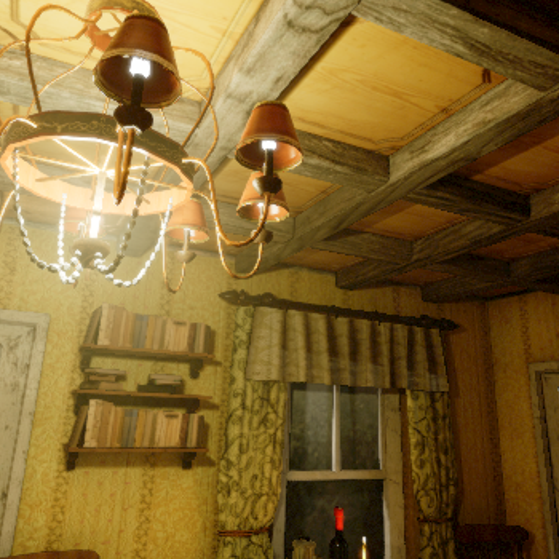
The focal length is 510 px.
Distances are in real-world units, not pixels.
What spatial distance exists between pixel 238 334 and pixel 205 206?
3.48 feet

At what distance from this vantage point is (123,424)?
114 inches

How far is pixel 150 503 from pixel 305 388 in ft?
4.26

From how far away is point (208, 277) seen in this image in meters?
3.56

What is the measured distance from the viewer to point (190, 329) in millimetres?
3186

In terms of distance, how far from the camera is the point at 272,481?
330cm

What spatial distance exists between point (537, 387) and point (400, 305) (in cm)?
122

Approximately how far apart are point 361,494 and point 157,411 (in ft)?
5.71

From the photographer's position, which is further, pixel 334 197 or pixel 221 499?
pixel 221 499

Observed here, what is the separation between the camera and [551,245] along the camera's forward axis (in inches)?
128

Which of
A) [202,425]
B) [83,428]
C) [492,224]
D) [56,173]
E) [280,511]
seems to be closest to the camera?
[56,173]

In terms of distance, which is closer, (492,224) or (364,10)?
(364,10)

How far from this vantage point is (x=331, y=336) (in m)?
3.67

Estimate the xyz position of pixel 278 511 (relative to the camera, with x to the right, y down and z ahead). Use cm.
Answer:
(-1, 151, 344)

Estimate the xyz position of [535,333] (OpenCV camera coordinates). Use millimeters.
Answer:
(2085, 426, 4253)

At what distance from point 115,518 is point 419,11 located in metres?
3.00

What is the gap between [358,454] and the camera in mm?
3884

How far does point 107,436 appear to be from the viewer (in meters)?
2.85

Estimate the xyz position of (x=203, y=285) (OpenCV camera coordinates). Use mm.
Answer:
(-529, 32, 3534)

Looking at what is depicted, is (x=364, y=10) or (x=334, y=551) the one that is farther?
(x=334, y=551)

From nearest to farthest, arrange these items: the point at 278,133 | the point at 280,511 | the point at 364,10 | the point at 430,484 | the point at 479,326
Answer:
the point at 278,133 → the point at 364,10 → the point at 280,511 → the point at 430,484 → the point at 479,326

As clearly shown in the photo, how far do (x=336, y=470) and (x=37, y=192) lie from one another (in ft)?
9.96

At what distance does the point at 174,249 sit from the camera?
3492mm
